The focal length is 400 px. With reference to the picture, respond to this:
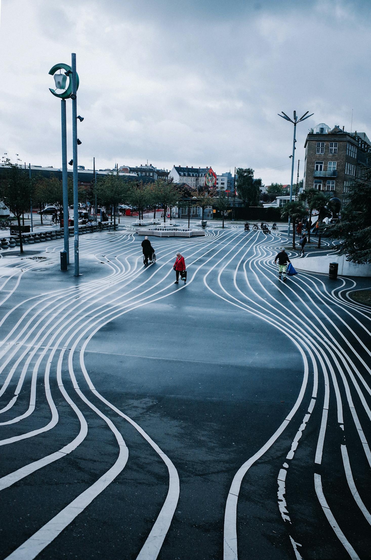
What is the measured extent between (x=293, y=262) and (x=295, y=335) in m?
13.9

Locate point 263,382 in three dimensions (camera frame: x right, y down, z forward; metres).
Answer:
(1.66, 2.20, 8.45)

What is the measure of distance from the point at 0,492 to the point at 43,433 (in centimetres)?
181

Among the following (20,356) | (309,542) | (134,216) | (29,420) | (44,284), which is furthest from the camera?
(134,216)

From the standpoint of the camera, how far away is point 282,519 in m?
4.35

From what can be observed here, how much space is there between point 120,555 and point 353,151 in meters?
66.2

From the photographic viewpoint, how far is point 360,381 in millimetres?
8805

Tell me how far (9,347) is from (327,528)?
8278 mm

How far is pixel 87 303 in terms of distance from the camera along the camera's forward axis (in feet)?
46.3

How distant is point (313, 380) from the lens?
870cm

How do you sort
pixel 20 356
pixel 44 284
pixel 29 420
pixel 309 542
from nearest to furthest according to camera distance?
pixel 309 542
pixel 29 420
pixel 20 356
pixel 44 284

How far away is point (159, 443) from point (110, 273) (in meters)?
14.4

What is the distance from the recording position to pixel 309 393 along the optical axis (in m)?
8.07

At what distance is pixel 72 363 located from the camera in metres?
9.05

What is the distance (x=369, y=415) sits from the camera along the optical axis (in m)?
7.30

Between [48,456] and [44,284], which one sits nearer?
[48,456]

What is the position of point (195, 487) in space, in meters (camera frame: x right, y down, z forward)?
(0.12, 2.52, 4.80)

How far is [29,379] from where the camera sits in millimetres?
8188

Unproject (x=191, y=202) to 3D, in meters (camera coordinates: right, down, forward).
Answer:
(0.83, -10.88, 55.41)

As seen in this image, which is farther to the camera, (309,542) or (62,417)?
(62,417)

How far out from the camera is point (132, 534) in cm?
373

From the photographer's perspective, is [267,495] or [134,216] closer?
[267,495]

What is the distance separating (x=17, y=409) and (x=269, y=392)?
15.5ft
